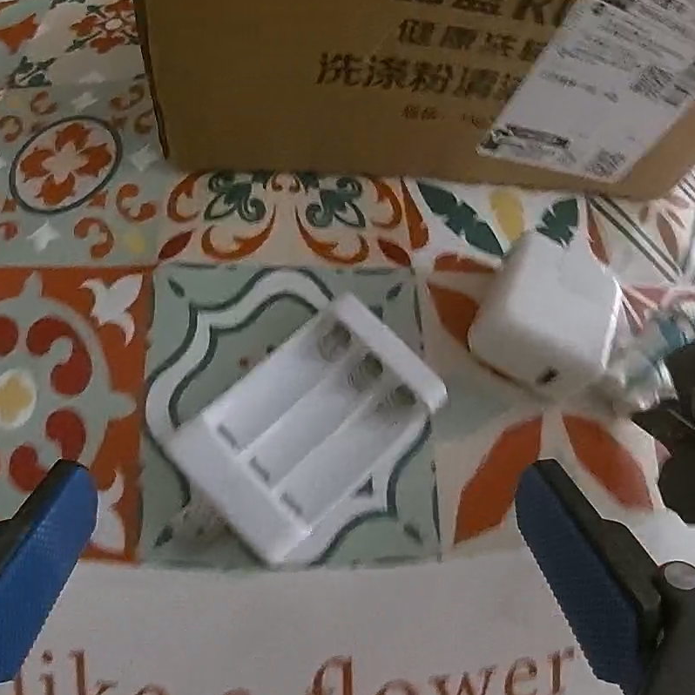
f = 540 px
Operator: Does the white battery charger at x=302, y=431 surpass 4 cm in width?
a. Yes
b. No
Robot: a. Yes
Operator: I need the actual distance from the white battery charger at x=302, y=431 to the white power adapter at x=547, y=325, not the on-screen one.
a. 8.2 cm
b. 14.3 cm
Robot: a. 8.2 cm
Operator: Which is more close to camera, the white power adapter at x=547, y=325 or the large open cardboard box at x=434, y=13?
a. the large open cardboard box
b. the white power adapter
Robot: a. the large open cardboard box
